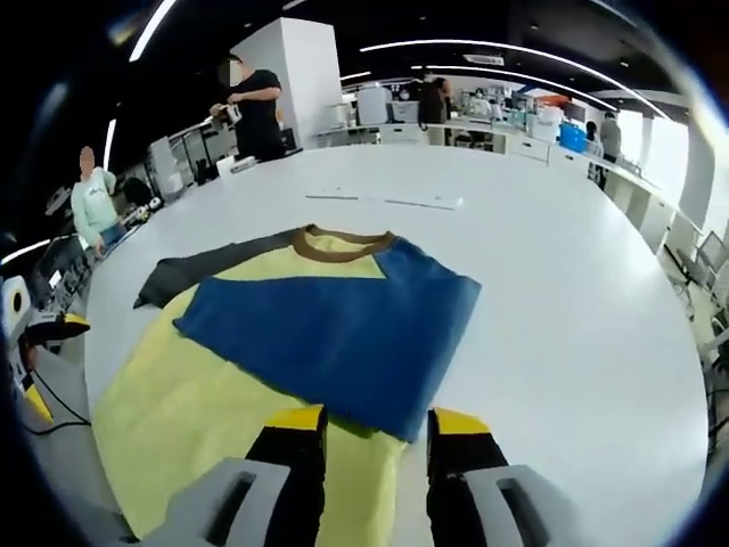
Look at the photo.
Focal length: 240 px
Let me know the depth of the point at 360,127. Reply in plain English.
I'd estimate 79.5 in.
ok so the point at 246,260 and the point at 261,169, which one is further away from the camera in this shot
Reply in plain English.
Looks like the point at 261,169.
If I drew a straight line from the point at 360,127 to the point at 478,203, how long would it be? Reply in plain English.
90.3 in
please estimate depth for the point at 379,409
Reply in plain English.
The camera is 5.3 in from the point at 379,409.
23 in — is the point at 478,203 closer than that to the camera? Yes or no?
Yes.
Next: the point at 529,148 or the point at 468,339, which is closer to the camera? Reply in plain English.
Should be the point at 468,339.
